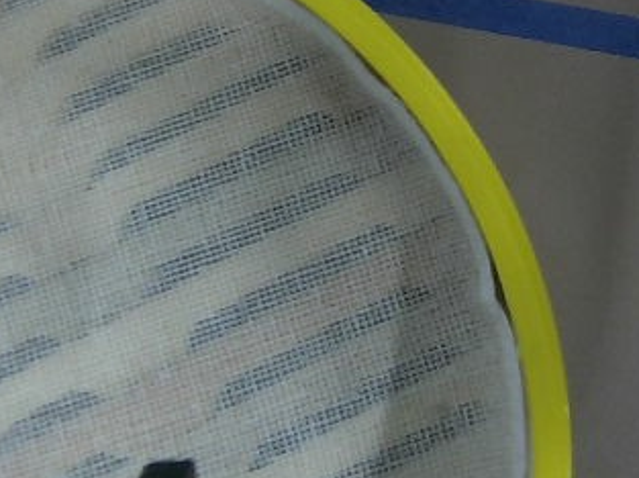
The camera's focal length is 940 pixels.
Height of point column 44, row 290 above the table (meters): 0.021
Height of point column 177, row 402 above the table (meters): 0.021
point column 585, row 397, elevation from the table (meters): 0.000
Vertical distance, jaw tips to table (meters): 0.060
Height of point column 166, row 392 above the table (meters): 0.021
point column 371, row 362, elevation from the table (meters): 0.022
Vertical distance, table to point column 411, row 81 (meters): 0.057
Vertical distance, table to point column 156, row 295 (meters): 0.021
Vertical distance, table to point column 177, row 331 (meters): 0.021
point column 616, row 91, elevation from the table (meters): 0.000
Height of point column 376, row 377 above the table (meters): 0.022
